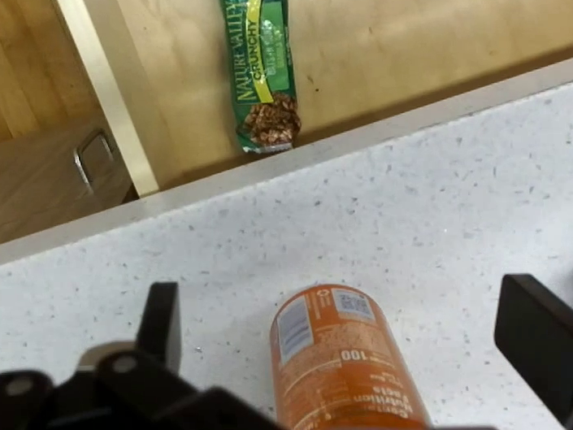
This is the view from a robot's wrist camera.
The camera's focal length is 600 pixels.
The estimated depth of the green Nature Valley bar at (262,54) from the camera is 37.1 centimetres.
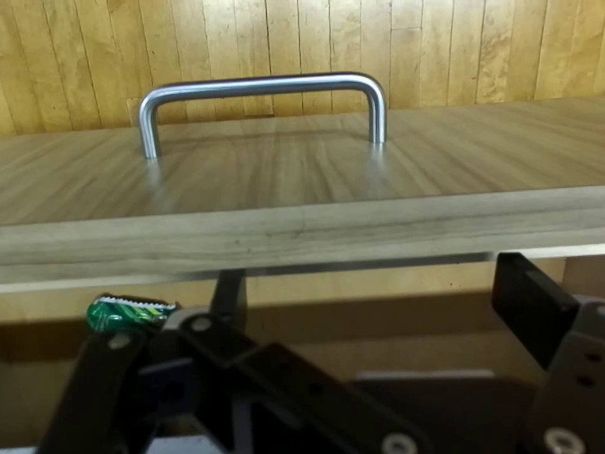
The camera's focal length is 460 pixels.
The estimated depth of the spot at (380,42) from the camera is 86.0 centimetres.
